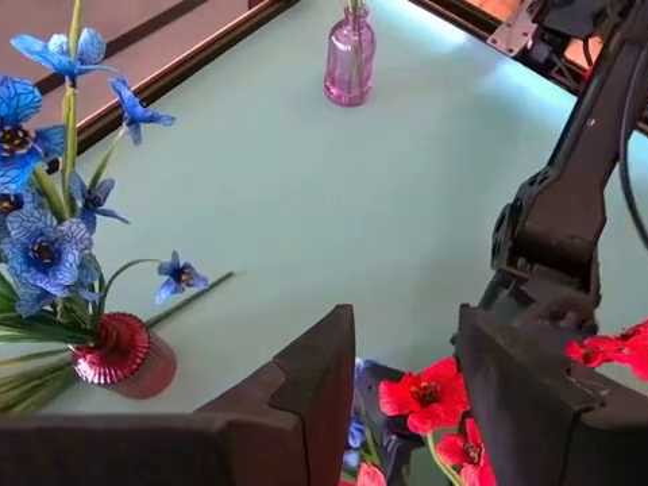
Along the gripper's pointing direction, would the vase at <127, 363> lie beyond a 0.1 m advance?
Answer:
yep
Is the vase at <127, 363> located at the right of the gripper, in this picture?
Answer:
nope
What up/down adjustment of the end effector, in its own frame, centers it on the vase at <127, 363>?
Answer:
0.147 m down
